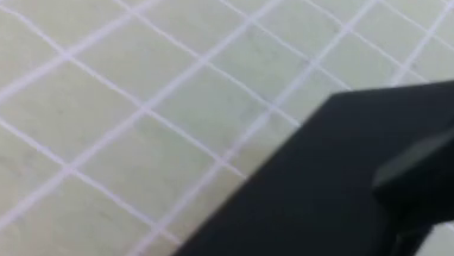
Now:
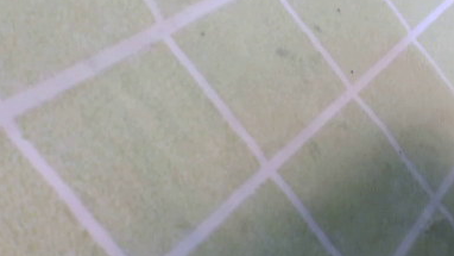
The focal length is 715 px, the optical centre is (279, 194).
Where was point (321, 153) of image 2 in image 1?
[29, 223]
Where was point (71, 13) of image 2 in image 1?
out of view
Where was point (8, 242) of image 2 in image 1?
out of view
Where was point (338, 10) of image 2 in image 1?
[59, 111]
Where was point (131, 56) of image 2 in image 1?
out of view
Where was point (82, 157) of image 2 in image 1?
out of view
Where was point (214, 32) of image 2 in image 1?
out of view
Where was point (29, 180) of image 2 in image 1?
out of view
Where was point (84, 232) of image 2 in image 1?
out of view
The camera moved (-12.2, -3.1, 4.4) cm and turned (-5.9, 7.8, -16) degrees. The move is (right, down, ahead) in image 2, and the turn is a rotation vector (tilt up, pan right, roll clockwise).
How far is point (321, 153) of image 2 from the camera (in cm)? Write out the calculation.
In image 1: (29, 223)
Lens distortion: small
Without the rotation = (29, 223) rotated by (5.9, -7.8, 16) degrees = (-75, 61)
Parallax in x = -75 - 321 = -396 px
Pixels from centre = -75 - 279 = -354 px
Depth = (focal length * move right - pixels from centre * move ahead) / parallax = (715 * (-12.2) - (-354) * 4.4) / (-396) = (-8723 - (-1557.6)) / (-396) = -7165.4 / (-396) = 18.1 cm
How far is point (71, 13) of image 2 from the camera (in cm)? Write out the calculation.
In image 1: out of view, so can't triangulate
Depth ~ 14.8 cm
